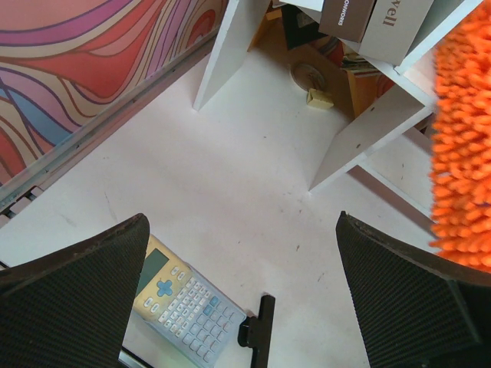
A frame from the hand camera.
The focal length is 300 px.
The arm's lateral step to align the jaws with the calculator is 7.8 centimetres to the left.
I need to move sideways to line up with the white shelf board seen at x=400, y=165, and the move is 23.4 centimetres to the right.
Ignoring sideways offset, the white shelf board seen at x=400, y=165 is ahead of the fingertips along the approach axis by 22.7 centimetres.
